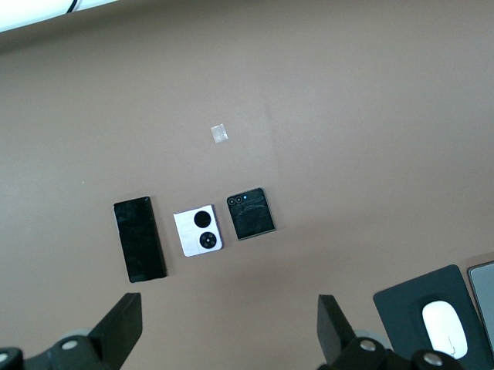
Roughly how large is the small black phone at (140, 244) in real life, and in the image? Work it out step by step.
Actual size ~ 15.4 cm
Edge pixels: (131, 199), (148, 279)
Size in the image = sqrt((148 - 131)**2 + (279 - 199)**2) = 82 px
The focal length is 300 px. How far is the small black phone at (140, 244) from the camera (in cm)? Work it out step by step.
Distance = focal length * actual size / size in the image = 300 * 15.4 / 82 = 56.3 cm
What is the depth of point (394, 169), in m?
0.531
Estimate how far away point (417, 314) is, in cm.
54.1
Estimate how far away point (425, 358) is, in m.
0.095
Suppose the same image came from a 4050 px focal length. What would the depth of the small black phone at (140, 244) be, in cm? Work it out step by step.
Distance = focal length * actual size / size in the image = 4050 * 15.4 / 82 = 760.6 cm
